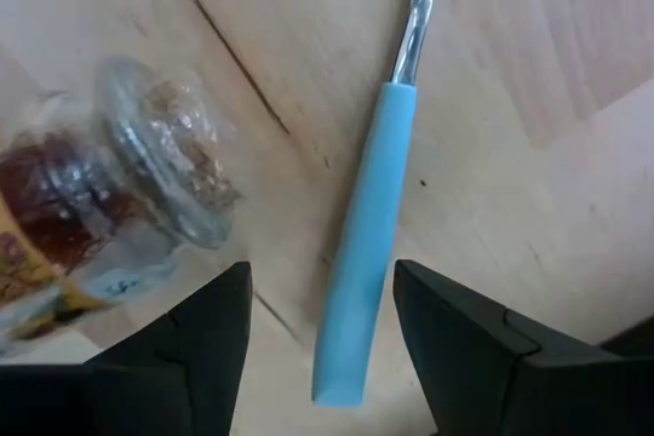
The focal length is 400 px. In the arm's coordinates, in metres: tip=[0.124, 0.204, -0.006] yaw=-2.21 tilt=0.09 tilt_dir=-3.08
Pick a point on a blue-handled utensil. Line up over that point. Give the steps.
Blue-handled utensil: at (363, 244)
Going straight down, the gripper lands at: (332, 281)
Offset right in the image ≈ 0.007 m
Offset up in the image ≈ 0.014 m
Image right, in the arm's axes = (cos(yaw), sin(yaw)) = (cos(-2.21), sin(-2.21)) = (-0.597, -0.803)
Image up, in the arm's axes = (-sin(yaw), cos(yaw)) = (0.803, -0.597)
Move = offset right × image right + offset up × image up = 0.007 × (-0.597, -0.803) + 0.014 × (0.803, -0.597) = (0.007, -0.014) m
Goal = tip + move = (0.124, 0.204) + (0.007, -0.014) = (0.131, 0.190) m
Length of the move = √(0.007² + (-0.014)²) = 0.016 m
Lined up before moving (within 0.02 m)? 0.016 < 0.02, so yes
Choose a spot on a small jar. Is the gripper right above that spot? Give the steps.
Small jar: at (56, 244)
Going straight down, the gripper lands at: (332, 281)
Offset right in the image ≈ -0.053 m
Offset up in the image ≈ 0.030 m
Image right, in the arm's axes = (cos(yaw), sin(yaw)) = (cos(-2.21), sin(-2.21)) = (-0.597, -0.803)
Image up, in the arm's axes = (-sin(yaw), cos(yaw)) = (0.803, -0.597)
Move = offset right × image right + offset up × image up = -0.053 × (-0.597, -0.803) + 0.030 × (0.803, -0.597) = (0.056, 0.025) m
Goal = tip + move = (0.124, 0.204) + (0.056, 0.025) = (0.180, 0.229) m
Length of the move = √(0.056² + 0.025²) = 0.061 m
Lined up (within 0.02 m)? 0.061 ≥ 0.02, so no
